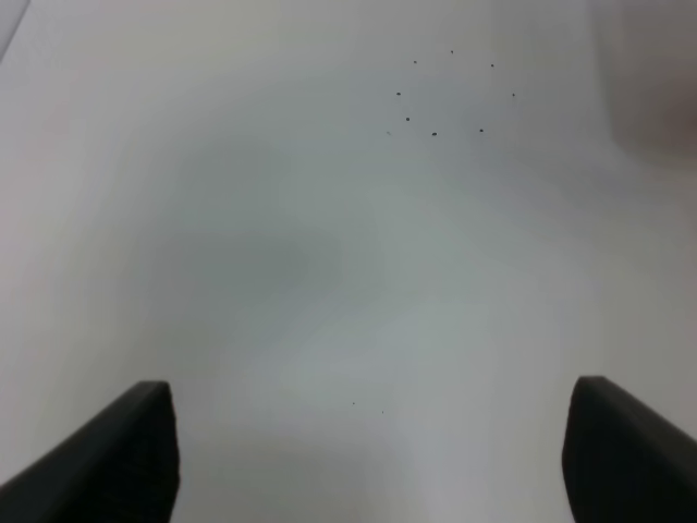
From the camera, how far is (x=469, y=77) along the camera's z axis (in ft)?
1.65

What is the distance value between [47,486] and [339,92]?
1.459 ft

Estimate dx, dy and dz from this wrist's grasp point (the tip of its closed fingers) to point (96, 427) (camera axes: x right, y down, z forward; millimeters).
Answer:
(-43, -6, -23)

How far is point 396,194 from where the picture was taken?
0.45m

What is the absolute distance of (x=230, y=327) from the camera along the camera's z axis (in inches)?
15.65

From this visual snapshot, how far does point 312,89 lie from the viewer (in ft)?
1.65

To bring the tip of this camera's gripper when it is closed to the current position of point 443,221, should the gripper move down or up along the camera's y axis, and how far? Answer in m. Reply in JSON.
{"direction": "up", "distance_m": 0.059}

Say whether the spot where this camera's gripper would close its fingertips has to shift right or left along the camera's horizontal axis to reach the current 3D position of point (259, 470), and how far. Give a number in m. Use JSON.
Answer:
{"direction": "left", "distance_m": 0.054}

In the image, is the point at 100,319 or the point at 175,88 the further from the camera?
the point at 175,88

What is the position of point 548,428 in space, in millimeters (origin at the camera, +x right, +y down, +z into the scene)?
(105, 88, 361)

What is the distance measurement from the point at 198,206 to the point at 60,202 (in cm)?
9.4

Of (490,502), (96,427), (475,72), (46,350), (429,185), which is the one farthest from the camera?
(475,72)

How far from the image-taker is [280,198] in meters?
0.45

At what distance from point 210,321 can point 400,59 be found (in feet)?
0.85

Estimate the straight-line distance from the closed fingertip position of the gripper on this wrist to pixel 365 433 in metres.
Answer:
0.25

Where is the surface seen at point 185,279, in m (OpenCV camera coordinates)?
(-0.106, 0.009, 0.416)

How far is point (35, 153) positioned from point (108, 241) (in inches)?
4.00

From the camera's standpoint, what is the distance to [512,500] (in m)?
0.34

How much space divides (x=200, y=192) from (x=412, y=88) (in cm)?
17.7

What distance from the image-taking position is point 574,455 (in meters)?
0.12

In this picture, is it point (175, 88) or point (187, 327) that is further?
point (175, 88)

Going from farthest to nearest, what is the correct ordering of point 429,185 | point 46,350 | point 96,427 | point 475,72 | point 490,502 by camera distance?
point 475,72 → point 429,185 → point 46,350 → point 490,502 → point 96,427

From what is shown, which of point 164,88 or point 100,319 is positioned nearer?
point 100,319

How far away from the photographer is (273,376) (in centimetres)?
38.0

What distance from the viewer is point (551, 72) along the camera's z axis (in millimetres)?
505

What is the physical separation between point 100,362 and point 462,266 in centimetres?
22.5

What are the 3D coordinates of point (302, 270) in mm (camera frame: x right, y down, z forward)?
(-33, 3, 417)
